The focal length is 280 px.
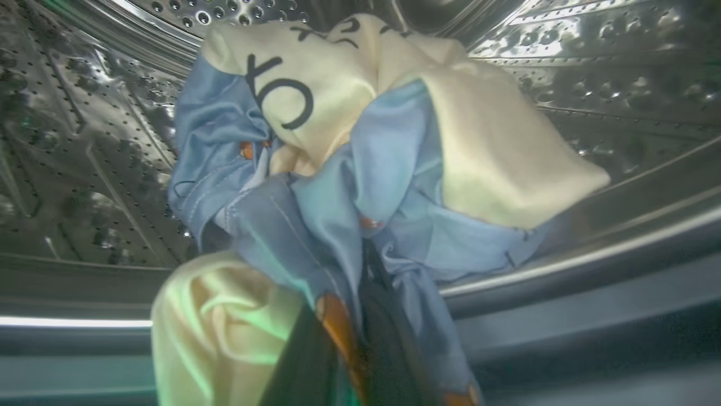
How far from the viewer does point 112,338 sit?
84mm

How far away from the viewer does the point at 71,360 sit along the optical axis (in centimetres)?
7.5

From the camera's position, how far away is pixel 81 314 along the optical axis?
83mm
